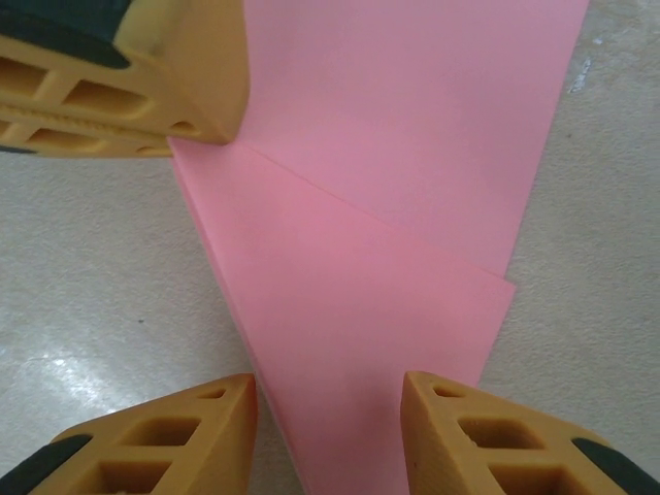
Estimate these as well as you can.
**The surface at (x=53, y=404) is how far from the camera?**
10.3 cm

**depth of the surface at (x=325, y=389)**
10.5 cm

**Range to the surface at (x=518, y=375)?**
10.6 cm

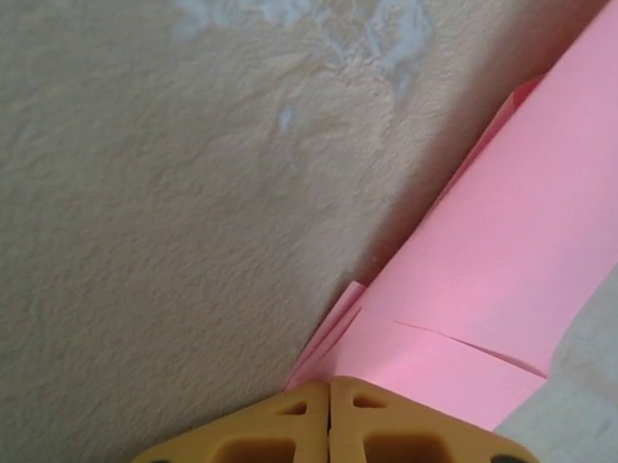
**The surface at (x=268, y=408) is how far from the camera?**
8.0 cm

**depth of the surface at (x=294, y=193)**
7.1 cm

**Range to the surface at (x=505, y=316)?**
12.3 cm

